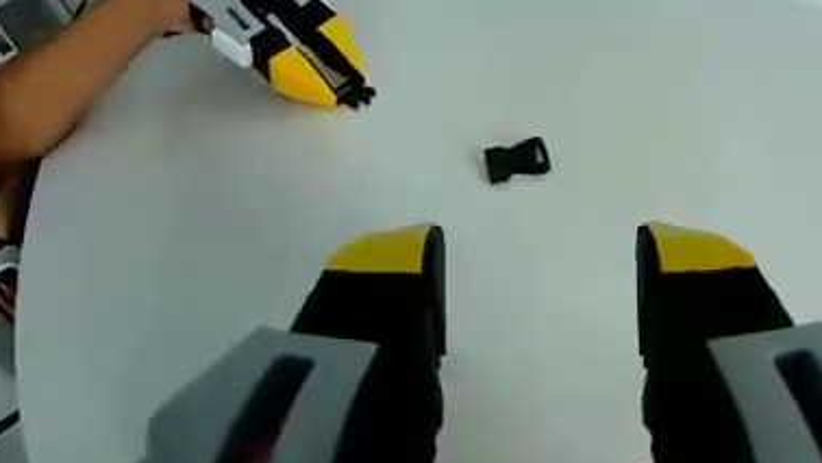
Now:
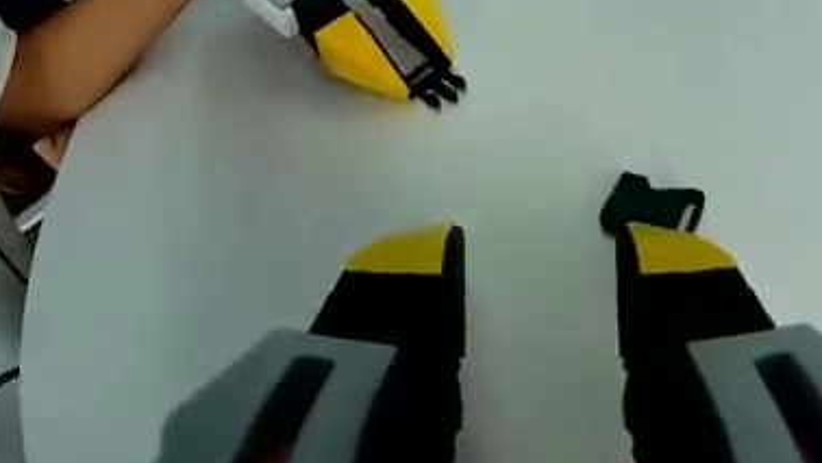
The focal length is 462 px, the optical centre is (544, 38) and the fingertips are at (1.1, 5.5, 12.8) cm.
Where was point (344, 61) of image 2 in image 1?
[288, 81]
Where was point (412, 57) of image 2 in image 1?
[336, 77]
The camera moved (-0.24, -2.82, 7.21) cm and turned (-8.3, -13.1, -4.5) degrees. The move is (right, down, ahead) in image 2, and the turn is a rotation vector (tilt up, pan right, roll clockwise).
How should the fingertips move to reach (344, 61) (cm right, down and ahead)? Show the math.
Match in image 1: (288, 81)
Lens distortion: too large to triangulate
Depth ≈ 19.5 cm
Right of the camera ≈ -9.0 cm
Down from the camera ≈ 1.1 cm
Offset = (right, down, depth) − fingertips = (-9.0, 1.1, 19.5) − (1.1, 5.5, 12.8) = (-10.1, -4.4, 6.7) cm
Is that point where the fingertips would close? no
